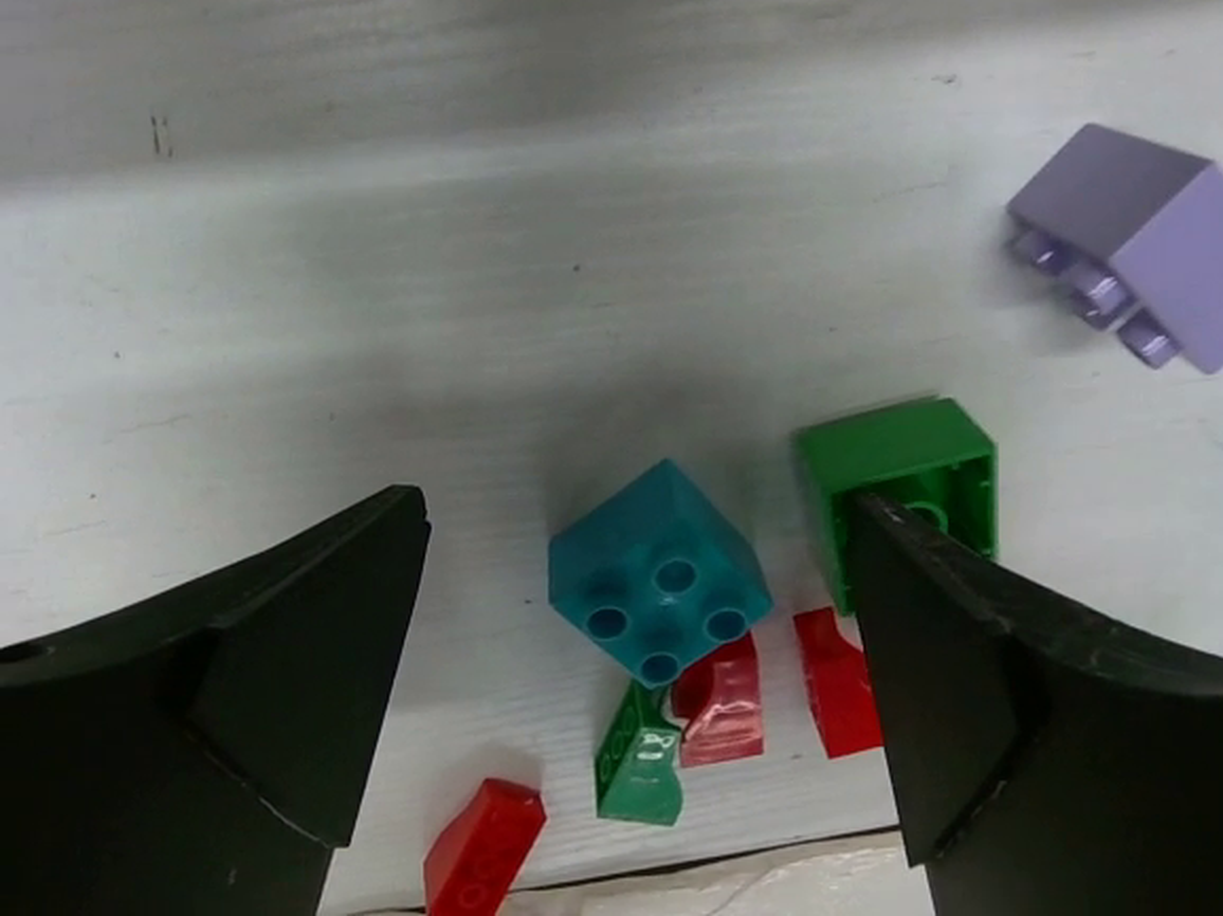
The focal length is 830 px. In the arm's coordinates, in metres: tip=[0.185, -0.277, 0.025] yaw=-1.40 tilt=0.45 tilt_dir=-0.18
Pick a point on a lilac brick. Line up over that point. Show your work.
Lilac brick: at (1154, 246)
Going straight down, the gripper lands at: (620, 463)
Error right in the image ≈ 0.077 m
Error up in the image ≈ 0.051 m
Image right, in the arm's axes = (cos(yaw), sin(yaw)) = (cos(-1.40), sin(-1.40)) = (0.170, -0.985)
Image up, in the arm's axes = (-sin(yaw), cos(yaw)) = (0.985, 0.170)
Move = error right × image right + error up × image up = 0.077 × (0.170, -0.985) + 0.051 × (0.985, 0.170) = (0.063, -0.067) m
Goal = tip + move = (0.185, -0.277) + (0.063, -0.067) = (0.248, -0.344) m
Distance to move = √(0.063² + (-0.067)²) = 0.092 m
Already lined up (within 0.02 m)? 0.092 ≥ 0.02, so no
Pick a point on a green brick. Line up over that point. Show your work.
Green brick: at (900, 483)
Going straight down, the gripper lands at: (620, 463)
Error right in the image ≈ 0.049 m
Error up in the image ≈ 0.004 m
Image right, in the arm's axes = (cos(yaw), sin(yaw)) = (cos(-1.40), sin(-1.40)) = (0.170, -0.985)
Image up, in the arm's axes = (-sin(yaw), cos(yaw)) = (0.985, 0.170)
Move = error right × image right + error up × image up = 0.049 × (0.170, -0.985) + 0.004 × (0.985, 0.170) = (0.012, -0.048) m
Goal = tip + move = (0.185, -0.277) + (0.012, -0.048) = (0.197, -0.325) m
Distance to move = √(0.012² + (-0.048)²) = 0.049 m
Already lined up (within 0.02 m)? 0.049 ≥ 0.02, so no
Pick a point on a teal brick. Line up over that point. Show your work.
Teal brick: at (659, 570)
Going straight down, the gripper lands at: (620, 463)
Error right in the image ≈ 0.005 m
Error up in the image ≈ -0.011 m
Image right, in the arm's axes = (cos(yaw), sin(yaw)) = (cos(-1.40), sin(-1.40)) = (0.170, -0.985)
Image up, in the arm's axes = (-sin(yaw), cos(yaw)) = (0.985, 0.170)
Move = error right × image right + error up × image up = 0.005 × (0.170, -0.985) + (-0.011) × (0.985, 0.170) = (-0.010, -0.007) m
Goal = tip + move = (0.185, -0.277) + (-0.010, -0.007) = (0.175, -0.284) m
Distance to move = √((-0.010)² + (-0.007)²) = 0.012 m
Already lined up (within 0.02 m)? 0.012 < 0.02, so yes
